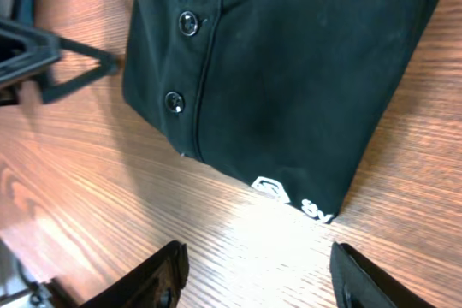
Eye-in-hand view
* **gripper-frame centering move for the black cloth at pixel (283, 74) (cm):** 1 to the right, 5 up
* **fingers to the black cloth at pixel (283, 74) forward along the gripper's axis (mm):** 61
